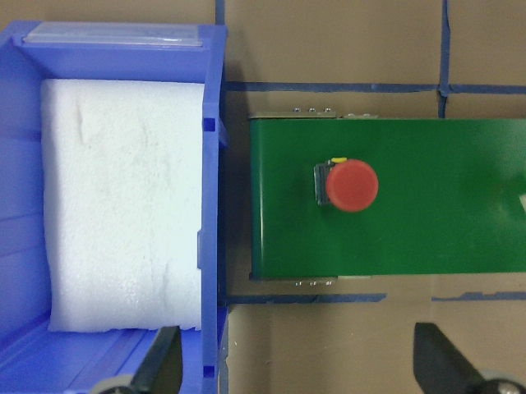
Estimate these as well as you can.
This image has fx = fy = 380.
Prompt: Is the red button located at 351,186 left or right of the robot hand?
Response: With respect to the fingers, the red button located at 351,186 is located on the right.

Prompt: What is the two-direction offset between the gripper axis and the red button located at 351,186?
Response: In the gripper frame, pointing the fingers straight at the red button located at 351,186 calls for a shift of 5.6 cm to the right and 5.0 cm up.

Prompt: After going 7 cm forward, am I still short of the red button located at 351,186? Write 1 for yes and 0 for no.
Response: 1

